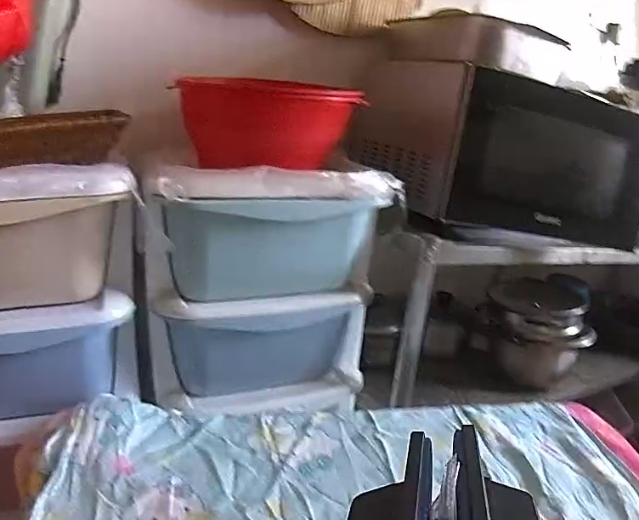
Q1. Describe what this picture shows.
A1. A gripper points over a patterned light blue cloth toward stacked plastic drawers with a red bowl on top, next to a metal shelf holding a microwave and some pots.

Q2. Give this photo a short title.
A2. Storage drawers beside a kitchen shelf

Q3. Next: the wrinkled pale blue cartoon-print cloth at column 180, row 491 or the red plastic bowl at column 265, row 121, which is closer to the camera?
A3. The wrinkled pale blue cartoon-print cloth

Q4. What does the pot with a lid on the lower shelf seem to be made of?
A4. Shiny metal

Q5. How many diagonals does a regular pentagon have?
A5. A regular pentagon has five diagonals.

